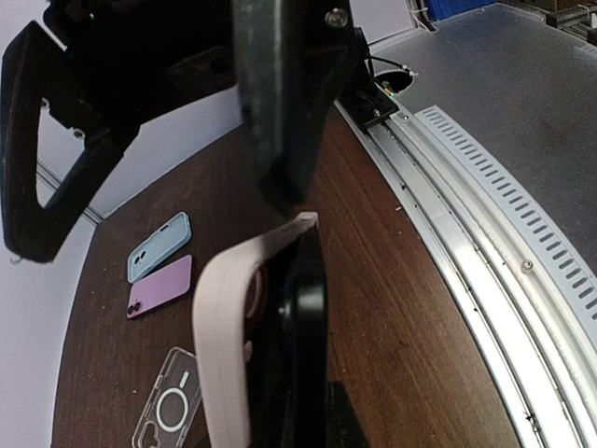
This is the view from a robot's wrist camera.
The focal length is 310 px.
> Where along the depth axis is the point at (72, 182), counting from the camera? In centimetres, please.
7.9 cm
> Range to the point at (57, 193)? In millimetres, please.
75 mm
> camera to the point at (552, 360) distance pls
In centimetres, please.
18.3 cm
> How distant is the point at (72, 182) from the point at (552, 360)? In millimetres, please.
311 mm
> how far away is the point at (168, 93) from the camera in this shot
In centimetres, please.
10.6 cm
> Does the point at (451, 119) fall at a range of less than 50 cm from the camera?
yes
